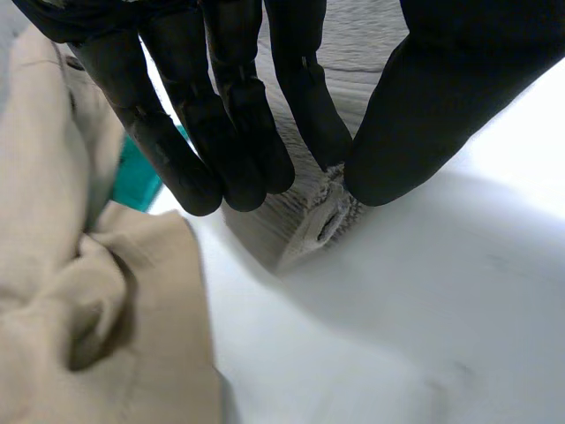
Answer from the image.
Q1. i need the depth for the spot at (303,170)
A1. 180 mm

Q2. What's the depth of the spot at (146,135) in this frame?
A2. 117 mm

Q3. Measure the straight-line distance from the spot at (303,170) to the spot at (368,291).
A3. 76 mm

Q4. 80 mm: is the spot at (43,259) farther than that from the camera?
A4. yes

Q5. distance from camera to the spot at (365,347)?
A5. 120 mm

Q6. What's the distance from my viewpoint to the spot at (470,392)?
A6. 98 mm

